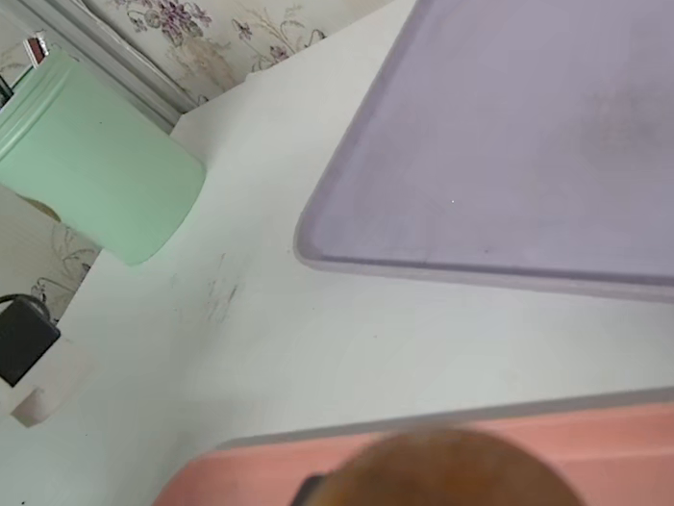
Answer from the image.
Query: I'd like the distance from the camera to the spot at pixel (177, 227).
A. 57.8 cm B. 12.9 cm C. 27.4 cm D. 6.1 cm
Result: A
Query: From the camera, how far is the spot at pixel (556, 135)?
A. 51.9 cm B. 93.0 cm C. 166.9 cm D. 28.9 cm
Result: D
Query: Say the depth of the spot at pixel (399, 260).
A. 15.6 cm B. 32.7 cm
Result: B
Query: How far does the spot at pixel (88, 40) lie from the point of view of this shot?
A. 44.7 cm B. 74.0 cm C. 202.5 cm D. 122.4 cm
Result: B
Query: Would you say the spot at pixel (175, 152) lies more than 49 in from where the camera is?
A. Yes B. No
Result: B
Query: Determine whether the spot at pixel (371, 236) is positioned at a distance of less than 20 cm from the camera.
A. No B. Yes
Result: A
